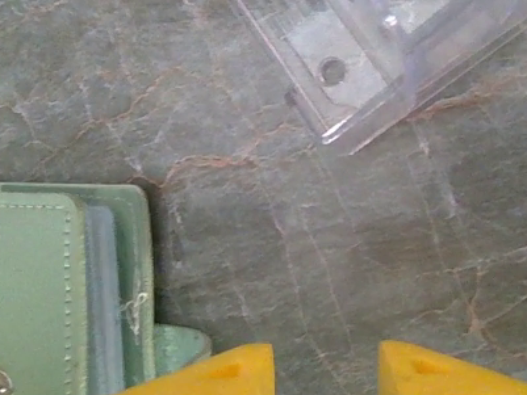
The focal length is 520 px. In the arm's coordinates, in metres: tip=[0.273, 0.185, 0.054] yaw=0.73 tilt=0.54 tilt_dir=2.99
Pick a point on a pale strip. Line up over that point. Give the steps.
Pale strip: at (103, 274)
Where the gripper would land: (378, 304)
Gap right in the image ~ -0.073 m
Gap up in the image ~ 0.006 m
Image right, in the arm's axes = (cos(yaw), sin(yaw)) = (cos(0.73), sin(0.73)) = (0.745, 0.667)
Image up, in the arm's axes = (-sin(yaw), cos(yaw)) = (-0.667, 0.745)
Move = gap right * image right + gap up * image up = -0.073 * (0.745, 0.667) + 0.006 * (-0.667, 0.745) = (-0.058, -0.044) m
Target = tip + move = (0.273, 0.185) + (-0.058, -0.044) = (0.215, 0.141) m
Distance to move = sqrt((-0.058)**2 + (-0.044)**2) = 0.073 m
Lined up before moving (within 0.02 m)? 0.073 >= 0.02, so no
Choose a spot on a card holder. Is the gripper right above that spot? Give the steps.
Card holder: at (8, 288)
Where the gripper would land: (378, 304)
Gap right in the image ~ -0.093 m
Gap up in the image ~ 0.003 m
Image right, in the arm's axes = (cos(yaw), sin(yaw)) = (cos(0.73), sin(0.73)) = (0.745, 0.667)
Image up, in the arm's axes = (-sin(yaw), cos(yaw)) = (-0.667, 0.745)
Move = gap right * image right + gap up * image up = -0.093 * (0.745, 0.667) + 0.003 * (-0.667, 0.745) = (-0.071, -0.060) m
Target = tip + move = (0.273, 0.185) + (-0.071, -0.060) = (0.202, 0.125) m
Distance to move = sqrt((-0.071)**2 + (-0.060)**2) = 0.093 m
Lined up (within 0.02 m)? 0.093 >= 0.02, so no
